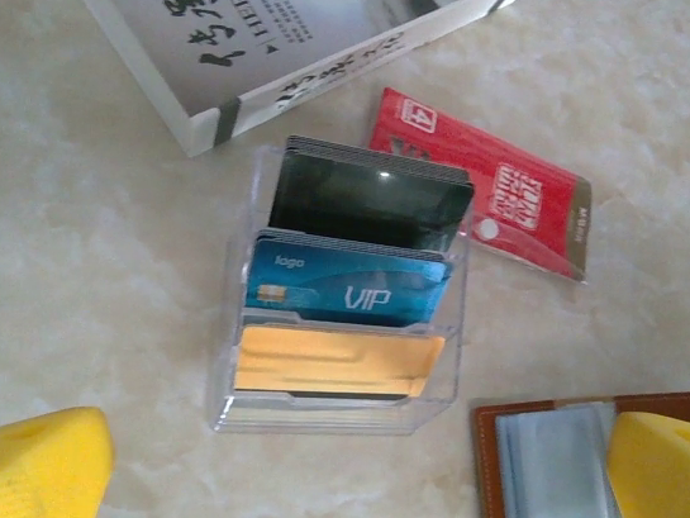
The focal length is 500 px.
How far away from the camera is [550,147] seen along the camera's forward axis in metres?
0.344

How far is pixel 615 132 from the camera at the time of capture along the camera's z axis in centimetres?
37.0

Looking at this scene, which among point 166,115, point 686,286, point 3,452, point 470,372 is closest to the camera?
point 3,452

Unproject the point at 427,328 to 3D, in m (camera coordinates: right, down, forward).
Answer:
(0.037, 0.031, 0.225)

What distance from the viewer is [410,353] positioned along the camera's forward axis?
22.8 cm

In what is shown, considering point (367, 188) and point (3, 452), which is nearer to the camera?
point (3, 452)

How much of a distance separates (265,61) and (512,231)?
173 millimetres

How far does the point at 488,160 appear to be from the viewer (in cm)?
31.0

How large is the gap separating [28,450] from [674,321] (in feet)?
1.284

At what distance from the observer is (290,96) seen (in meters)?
0.265

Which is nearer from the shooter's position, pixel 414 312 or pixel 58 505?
pixel 58 505

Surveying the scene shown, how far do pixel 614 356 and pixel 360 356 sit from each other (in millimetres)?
198

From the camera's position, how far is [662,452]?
0.078 metres

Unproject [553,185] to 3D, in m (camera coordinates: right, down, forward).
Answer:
(0.138, -0.049, 0.326)

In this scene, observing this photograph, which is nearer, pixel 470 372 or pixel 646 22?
pixel 470 372

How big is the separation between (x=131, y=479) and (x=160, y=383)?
42mm

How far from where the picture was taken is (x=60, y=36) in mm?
251

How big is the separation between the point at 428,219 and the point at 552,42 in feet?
0.770

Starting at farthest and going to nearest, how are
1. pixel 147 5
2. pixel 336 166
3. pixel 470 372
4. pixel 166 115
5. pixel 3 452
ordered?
pixel 470 372
pixel 166 115
pixel 147 5
pixel 336 166
pixel 3 452

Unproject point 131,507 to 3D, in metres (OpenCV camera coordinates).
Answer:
(-0.092, 0.107, 0.216)

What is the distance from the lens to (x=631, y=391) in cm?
31.9

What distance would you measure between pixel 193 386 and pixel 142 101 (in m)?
0.146

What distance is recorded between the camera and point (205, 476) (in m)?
0.228
